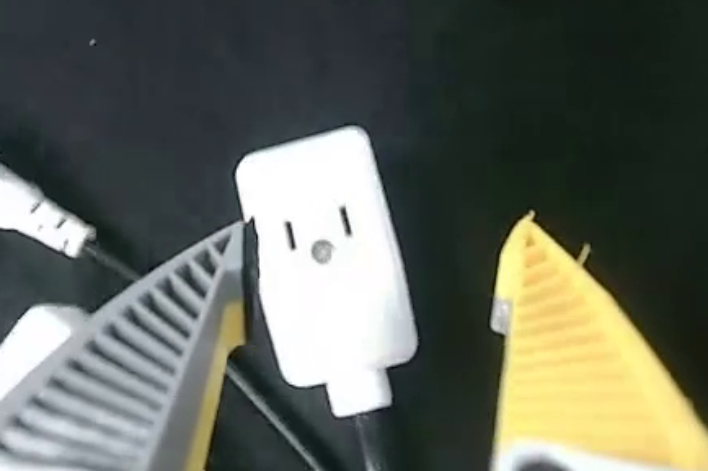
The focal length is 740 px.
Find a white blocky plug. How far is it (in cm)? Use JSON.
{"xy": [331, 279], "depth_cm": 14.5}
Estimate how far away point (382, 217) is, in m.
0.15
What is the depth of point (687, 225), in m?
0.16
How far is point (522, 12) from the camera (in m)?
0.18
